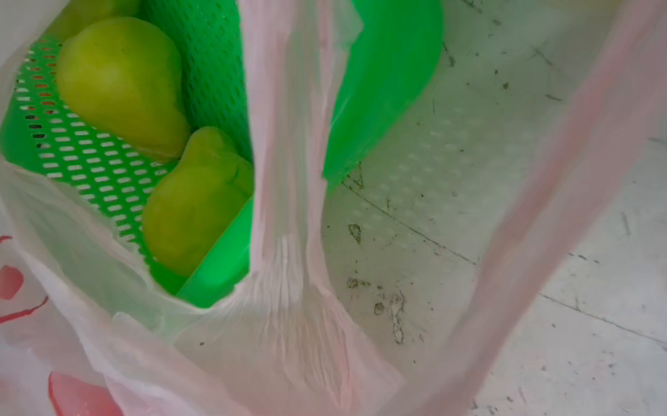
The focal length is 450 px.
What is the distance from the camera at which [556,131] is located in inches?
6.73

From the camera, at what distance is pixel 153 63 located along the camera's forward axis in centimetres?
27.4

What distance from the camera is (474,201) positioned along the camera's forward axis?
0.640 ft

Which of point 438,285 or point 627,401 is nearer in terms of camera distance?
point 627,401

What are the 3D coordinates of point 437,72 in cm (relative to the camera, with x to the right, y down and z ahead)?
(4.7, -5.6, 20.1)

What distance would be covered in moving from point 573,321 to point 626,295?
0.071ft

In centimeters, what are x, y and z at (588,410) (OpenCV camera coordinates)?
(10.2, 7.6, 17.2)

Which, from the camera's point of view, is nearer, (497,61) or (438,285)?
(497,61)

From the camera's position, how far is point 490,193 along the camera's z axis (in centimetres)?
19.0

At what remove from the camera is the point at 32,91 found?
302 millimetres

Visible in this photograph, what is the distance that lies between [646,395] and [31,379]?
0.773 feet

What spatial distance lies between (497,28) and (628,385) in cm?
13.9

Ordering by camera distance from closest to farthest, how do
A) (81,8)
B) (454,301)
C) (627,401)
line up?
(627,401)
(454,301)
(81,8)

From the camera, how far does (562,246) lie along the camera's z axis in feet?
0.564

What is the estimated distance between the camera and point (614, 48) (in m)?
0.157

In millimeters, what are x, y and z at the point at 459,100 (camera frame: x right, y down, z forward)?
(55, -43, 195)

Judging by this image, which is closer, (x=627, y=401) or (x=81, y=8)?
(x=627, y=401)

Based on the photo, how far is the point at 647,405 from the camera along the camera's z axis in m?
0.158

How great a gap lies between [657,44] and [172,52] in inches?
10.02

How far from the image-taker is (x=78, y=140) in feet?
0.976

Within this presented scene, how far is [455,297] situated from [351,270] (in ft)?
0.200

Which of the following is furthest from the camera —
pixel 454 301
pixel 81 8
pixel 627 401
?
pixel 81 8

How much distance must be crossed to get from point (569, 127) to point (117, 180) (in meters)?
0.260
